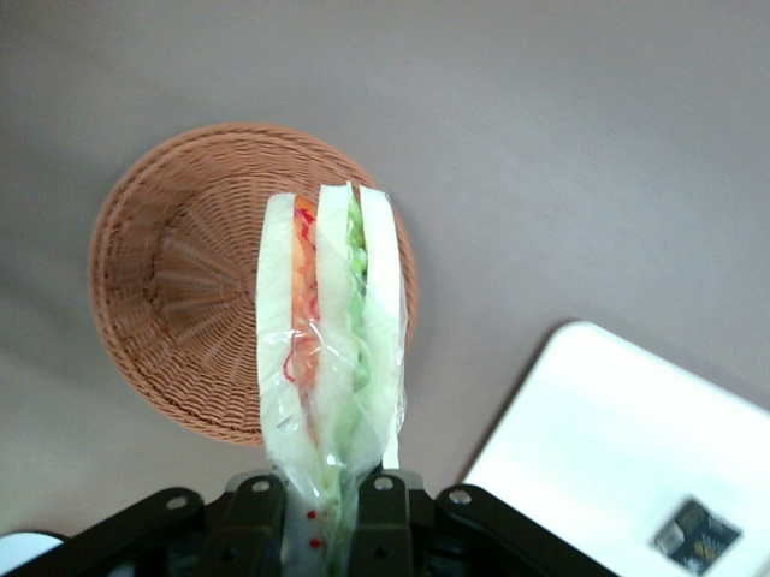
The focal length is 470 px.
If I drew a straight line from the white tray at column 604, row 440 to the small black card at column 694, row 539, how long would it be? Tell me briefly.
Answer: It comes to 5.8 inches.
